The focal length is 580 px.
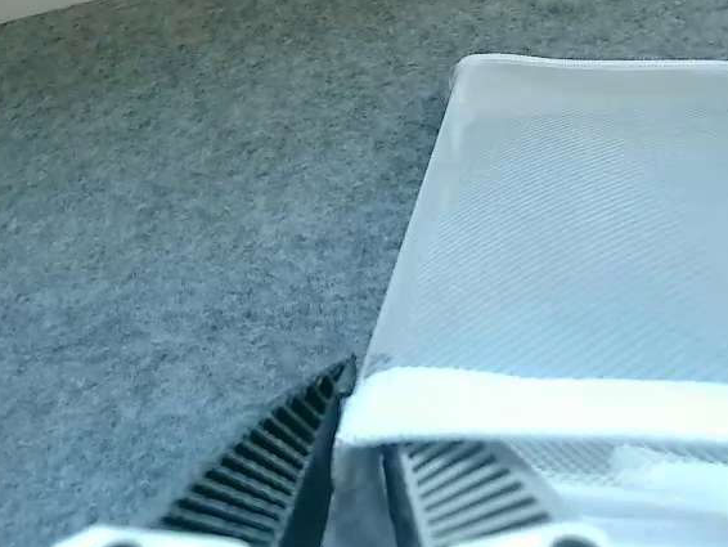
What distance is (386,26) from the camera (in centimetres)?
32.5

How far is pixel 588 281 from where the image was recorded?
19.0 cm

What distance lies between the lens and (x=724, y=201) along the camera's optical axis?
0.196 meters

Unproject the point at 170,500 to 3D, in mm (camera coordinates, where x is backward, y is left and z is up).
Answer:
(-83, 28, -32)

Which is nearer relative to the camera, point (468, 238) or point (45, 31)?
point (468, 238)

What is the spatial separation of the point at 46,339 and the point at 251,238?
9.3 cm

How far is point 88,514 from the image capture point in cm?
19.4

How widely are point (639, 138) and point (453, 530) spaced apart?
0.189 meters

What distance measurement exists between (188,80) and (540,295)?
0.244 meters

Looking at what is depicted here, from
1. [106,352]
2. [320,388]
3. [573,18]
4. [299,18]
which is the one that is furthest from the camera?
[299,18]

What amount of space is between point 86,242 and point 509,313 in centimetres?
19.8

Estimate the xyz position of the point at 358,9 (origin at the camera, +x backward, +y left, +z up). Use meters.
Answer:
(-0.342, 0.003, 0.153)

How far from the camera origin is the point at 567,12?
0.297m

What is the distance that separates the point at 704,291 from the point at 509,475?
0.127 m

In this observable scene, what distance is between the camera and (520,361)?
0.179 meters

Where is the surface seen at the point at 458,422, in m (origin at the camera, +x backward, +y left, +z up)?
(-0.100, -0.016, -0.026)

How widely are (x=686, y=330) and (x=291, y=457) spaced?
136 millimetres

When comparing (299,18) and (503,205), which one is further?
(299,18)

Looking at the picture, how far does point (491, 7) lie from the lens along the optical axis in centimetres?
31.4

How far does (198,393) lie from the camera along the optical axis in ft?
0.697

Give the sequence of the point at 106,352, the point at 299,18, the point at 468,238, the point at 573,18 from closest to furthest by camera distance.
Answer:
1. the point at 468,238
2. the point at 106,352
3. the point at 573,18
4. the point at 299,18

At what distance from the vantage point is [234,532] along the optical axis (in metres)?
0.080

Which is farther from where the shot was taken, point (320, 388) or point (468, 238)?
point (468, 238)
